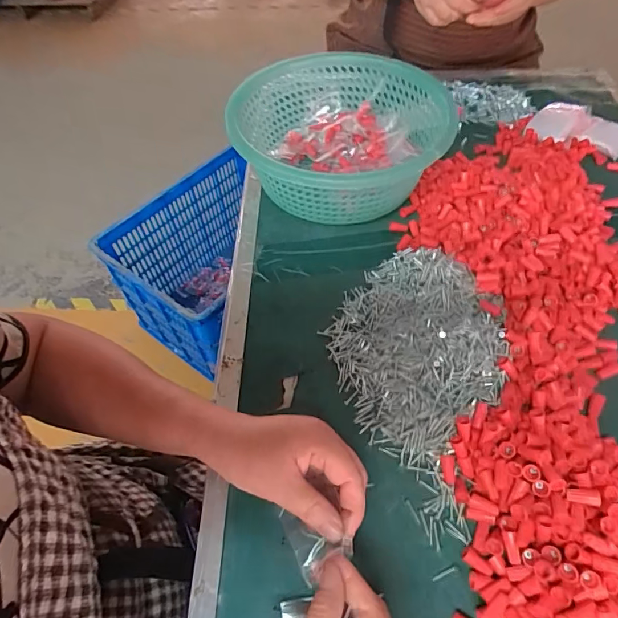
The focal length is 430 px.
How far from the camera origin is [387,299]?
18.52 inches

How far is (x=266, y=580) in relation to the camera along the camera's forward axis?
33.1 centimetres

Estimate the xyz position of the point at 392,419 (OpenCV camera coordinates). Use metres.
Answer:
(0.076, 0.100, 0.393)

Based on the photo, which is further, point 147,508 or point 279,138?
point 279,138

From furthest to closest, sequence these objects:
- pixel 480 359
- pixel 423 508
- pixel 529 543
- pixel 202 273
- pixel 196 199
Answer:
pixel 202 273
pixel 196 199
pixel 480 359
pixel 423 508
pixel 529 543

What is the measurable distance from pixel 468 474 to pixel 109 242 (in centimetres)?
115.4

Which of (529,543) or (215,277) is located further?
(215,277)

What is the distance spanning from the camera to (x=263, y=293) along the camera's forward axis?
50.0 centimetres

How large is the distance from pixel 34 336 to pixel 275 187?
0.986 feet

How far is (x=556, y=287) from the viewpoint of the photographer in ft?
1.530

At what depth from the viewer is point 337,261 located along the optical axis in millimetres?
521

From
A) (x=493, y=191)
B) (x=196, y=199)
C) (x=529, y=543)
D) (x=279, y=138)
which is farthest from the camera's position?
(x=196, y=199)

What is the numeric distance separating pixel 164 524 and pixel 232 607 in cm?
12.1

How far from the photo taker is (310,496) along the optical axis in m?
0.288

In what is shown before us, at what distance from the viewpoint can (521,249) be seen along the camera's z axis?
0.498m

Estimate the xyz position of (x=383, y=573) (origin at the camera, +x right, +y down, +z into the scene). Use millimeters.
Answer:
(57, 201, 329)

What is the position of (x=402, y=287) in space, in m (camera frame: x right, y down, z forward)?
(0.102, -0.024, 0.474)

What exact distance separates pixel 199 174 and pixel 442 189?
97.9cm

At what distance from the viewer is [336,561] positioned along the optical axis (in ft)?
0.915

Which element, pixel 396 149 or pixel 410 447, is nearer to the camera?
pixel 410 447

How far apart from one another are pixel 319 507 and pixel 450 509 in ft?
0.428

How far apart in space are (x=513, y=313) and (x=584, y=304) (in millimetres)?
92

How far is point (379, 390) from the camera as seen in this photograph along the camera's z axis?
40.9cm
